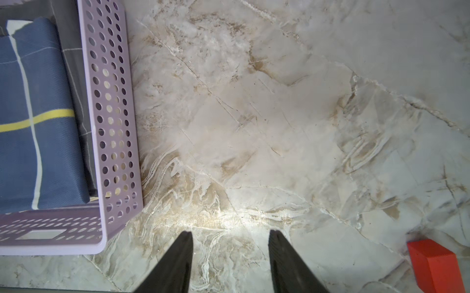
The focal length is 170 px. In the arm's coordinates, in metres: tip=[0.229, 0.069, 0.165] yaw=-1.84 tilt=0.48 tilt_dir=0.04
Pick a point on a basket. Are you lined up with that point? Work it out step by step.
Basket: pixel (112, 114)
Where the gripper would land: (248, 182)
Gap right in the image: about -0.177 m
Gap up in the image: about 0.087 m
Image right, in the arm's axes = (cos(yaw), sin(yaw)) = (cos(-1.84), sin(-1.84)) = (-0.266, -0.964)
Image up, in the arm's axes = (-sin(yaw), cos(yaw)) = (0.964, -0.266)
Move = gap right * image right + gap up * image up = -0.177 * (-0.266, -0.964) + 0.087 * (0.964, -0.266) = (0.131, 0.147) m
New position = tip + move = (0.229, 0.069) + (0.131, 0.147) = (0.360, 0.216) m
Length of the move = sqrt(0.131^2 + 0.147^2) = 0.197 m
Lined up (within 0.02 m)? 0.197 >= 0.02, so no
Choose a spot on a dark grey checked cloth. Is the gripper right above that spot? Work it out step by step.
Dark grey checked cloth: pixel (73, 88)
Where the gripper would land: (248, 182)
Gap right in the image: about -0.218 m
Gap up in the image: about 0.115 m
Image right, in the arm's axes = (cos(yaw), sin(yaw)) = (cos(-1.84), sin(-1.84)) = (-0.266, -0.964)
Image up, in the arm's axes = (-sin(yaw), cos(yaw)) = (0.964, -0.266)
Move = gap right * image right + gap up * image up = -0.218 * (-0.266, -0.964) + 0.115 * (0.964, -0.266) = (0.169, 0.180) m
New position = tip + move = (0.229, 0.069) + (0.169, 0.180) = (0.398, 0.249) m
Length of the move = sqrt(0.169^2 + 0.180^2) = 0.247 m
Lined up (within 0.02 m)? 0.247 >= 0.02, so no
